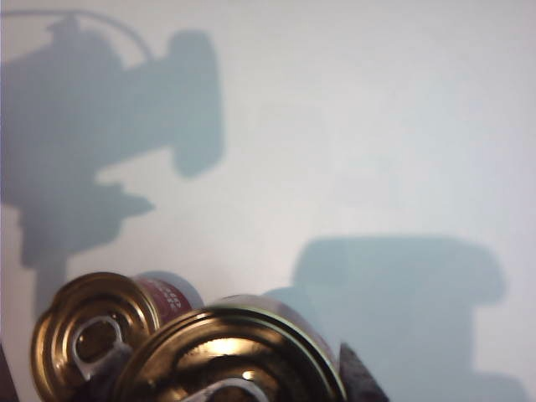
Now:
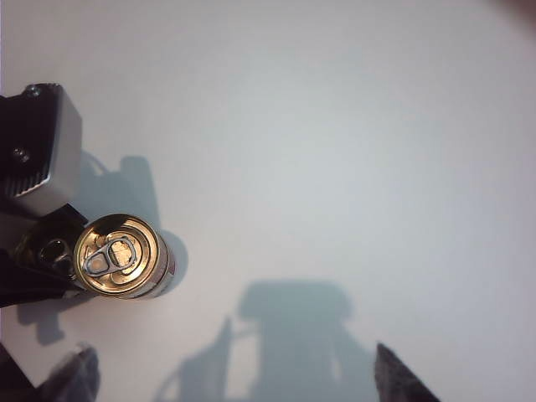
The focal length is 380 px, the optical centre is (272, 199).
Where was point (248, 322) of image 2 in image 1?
out of view
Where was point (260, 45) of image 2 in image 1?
out of view
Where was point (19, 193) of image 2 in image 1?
moved
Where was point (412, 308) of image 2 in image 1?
out of view
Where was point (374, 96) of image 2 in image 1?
out of view
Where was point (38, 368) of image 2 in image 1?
out of view
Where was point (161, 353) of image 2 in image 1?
out of view
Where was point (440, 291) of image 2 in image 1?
out of view
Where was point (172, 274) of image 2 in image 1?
out of view
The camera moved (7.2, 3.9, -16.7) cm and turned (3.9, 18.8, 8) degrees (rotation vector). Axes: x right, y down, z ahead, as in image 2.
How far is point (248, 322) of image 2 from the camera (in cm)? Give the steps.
In image 1: out of view, so can't triangulate
Estimated depth ≈ 31.3 cm
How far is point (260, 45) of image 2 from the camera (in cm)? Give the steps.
In image 1: out of view, so can't triangulate
Estimated depth ≈ 39.5 cm
